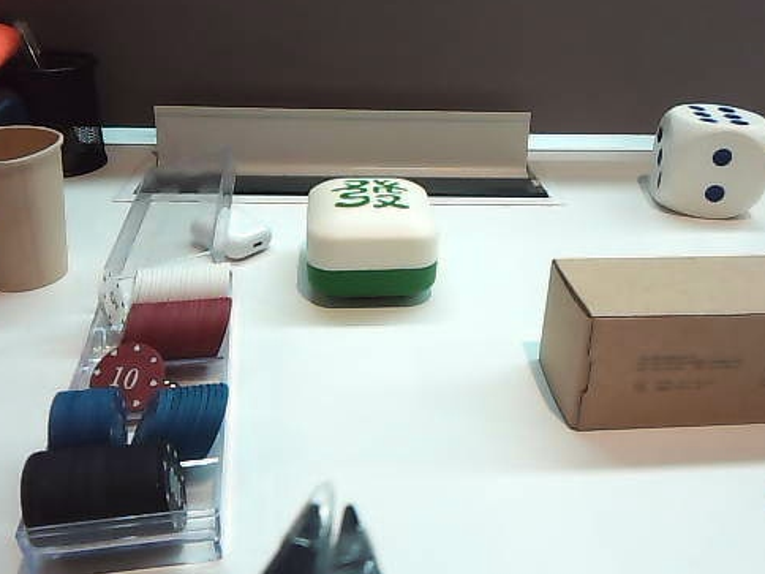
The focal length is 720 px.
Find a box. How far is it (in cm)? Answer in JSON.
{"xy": [740, 339], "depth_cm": 35.5}
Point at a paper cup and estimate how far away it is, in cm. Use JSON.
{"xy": [2, 169], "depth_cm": 43.4}
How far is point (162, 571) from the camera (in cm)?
28.6
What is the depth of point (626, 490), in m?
0.332
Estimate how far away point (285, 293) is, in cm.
48.5
